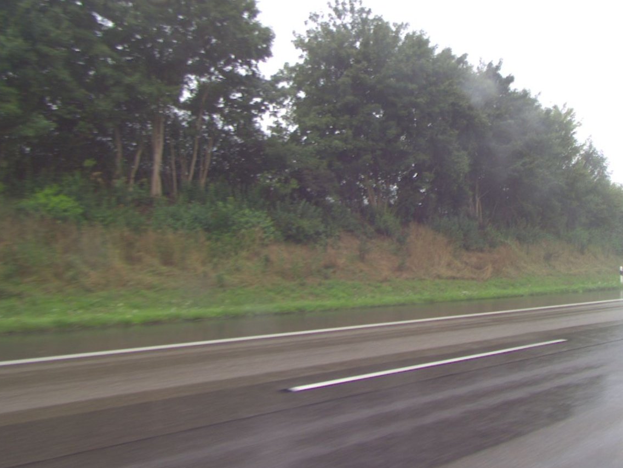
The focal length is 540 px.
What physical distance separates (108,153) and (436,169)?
621 inches

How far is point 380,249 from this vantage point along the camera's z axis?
80.0ft

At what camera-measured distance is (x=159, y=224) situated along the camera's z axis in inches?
730

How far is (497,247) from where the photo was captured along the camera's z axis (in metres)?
29.2

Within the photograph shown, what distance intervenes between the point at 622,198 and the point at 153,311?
37738 millimetres

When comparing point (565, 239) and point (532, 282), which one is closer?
point (532, 282)

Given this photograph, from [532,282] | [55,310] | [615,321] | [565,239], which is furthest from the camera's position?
[565,239]

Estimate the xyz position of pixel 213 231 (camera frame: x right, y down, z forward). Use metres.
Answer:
(-3.51, -0.08, 20.18)

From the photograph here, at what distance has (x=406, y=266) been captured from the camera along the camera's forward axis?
77.0ft

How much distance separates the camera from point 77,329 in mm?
12290

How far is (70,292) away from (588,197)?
32.6 meters

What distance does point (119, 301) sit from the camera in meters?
15.2

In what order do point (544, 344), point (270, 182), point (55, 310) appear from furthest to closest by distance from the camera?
point (270, 182), point (55, 310), point (544, 344)

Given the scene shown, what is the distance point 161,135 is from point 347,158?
29.4ft

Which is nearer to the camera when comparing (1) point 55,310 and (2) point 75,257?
(1) point 55,310

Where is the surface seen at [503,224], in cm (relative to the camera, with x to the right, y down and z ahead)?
(1130, -54, 3114)

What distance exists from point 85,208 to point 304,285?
7.45 metres

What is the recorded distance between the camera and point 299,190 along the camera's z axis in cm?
2558

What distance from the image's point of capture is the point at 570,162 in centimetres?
3505

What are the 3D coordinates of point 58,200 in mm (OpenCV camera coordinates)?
(-7509, -951, 17134)

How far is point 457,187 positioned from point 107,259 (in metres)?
20.8

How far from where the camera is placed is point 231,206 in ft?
71.6

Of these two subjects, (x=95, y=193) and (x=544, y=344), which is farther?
(x=95, y=193)
